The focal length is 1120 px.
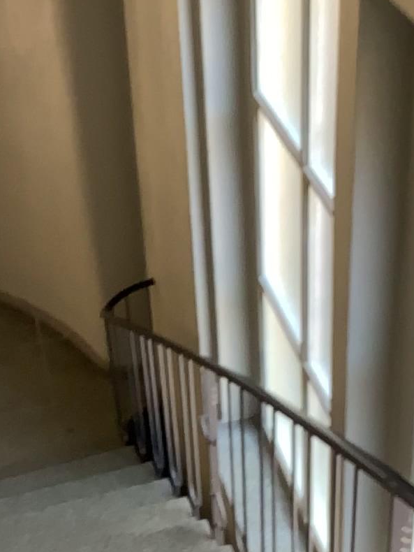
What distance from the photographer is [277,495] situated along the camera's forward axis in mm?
3408

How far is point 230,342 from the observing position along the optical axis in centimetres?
487

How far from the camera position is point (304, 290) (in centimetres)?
416

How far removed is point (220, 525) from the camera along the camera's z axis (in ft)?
14.9

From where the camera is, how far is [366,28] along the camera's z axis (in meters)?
2.64

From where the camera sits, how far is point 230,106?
4432 mm

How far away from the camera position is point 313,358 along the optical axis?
13.6 feet

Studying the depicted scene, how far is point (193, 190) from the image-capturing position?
4820mm
